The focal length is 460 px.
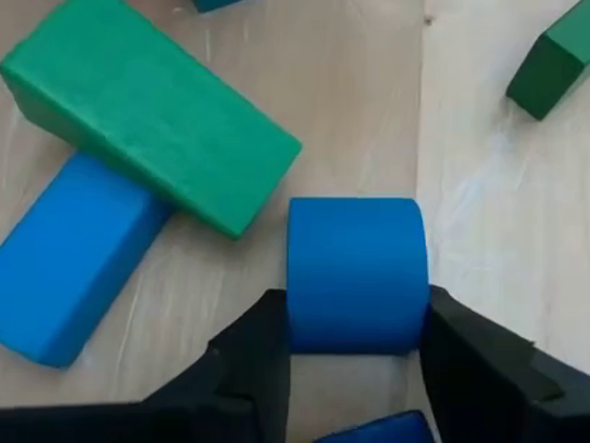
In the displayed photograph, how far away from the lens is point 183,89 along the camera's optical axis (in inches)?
4.15

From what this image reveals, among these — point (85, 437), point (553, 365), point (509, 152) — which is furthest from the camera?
point (509, 152)

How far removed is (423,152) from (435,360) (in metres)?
0.06

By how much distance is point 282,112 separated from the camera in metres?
0.14

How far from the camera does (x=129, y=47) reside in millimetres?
103

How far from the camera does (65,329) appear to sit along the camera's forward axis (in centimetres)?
9.9

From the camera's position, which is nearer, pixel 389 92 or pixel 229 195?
pixel 229 195

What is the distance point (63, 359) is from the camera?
0.338 ft

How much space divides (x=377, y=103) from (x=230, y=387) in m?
0.10

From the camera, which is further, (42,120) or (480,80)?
(480,80)

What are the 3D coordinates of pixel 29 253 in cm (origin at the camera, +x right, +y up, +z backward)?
(-5.9, -0.7, -10.4)

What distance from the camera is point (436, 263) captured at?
0.12 metres

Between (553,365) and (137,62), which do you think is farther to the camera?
(137,62)

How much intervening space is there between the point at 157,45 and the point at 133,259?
5.0 centimetres

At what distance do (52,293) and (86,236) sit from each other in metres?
0.01

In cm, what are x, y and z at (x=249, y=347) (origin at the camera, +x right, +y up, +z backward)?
(-0.7, -2.0, -7.5)

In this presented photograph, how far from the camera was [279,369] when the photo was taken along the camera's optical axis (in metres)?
0.08

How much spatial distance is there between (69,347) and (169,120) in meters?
0.06

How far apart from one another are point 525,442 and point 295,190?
0.272ft

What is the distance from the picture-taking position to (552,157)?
0.429 ft

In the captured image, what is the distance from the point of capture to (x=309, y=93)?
0.14m

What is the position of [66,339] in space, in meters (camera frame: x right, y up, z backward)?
(-0.049, -0.026, -0.101)

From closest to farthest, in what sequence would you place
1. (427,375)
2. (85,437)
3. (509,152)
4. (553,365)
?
(85,437) → (553,365) → (427,375) → (509,152)
